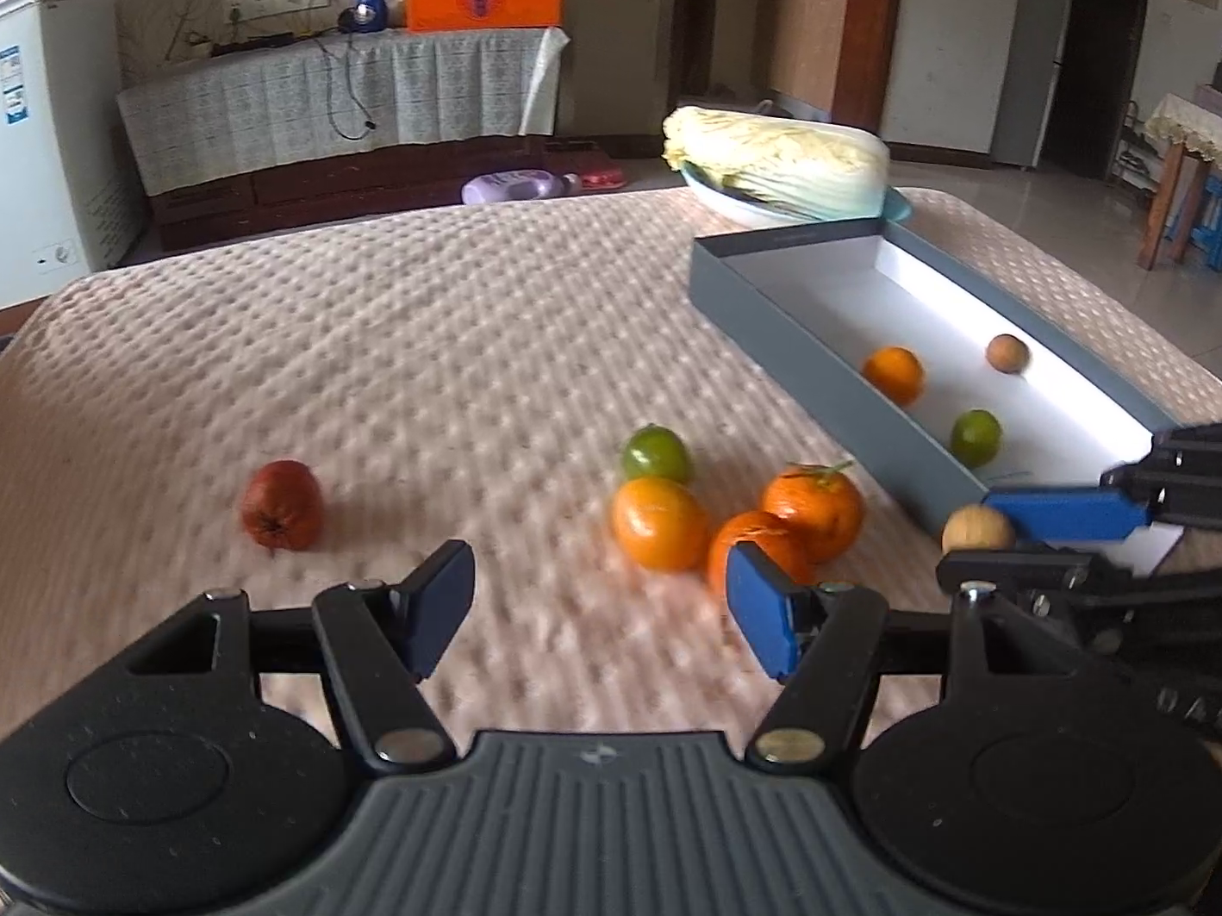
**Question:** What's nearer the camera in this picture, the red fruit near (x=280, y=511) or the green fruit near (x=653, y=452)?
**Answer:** the red fruit

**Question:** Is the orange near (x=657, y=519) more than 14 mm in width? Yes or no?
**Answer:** yes

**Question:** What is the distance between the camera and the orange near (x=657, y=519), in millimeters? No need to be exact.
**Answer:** roughly 218 mm

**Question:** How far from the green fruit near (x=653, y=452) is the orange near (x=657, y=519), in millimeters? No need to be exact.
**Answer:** roughly 37 mm

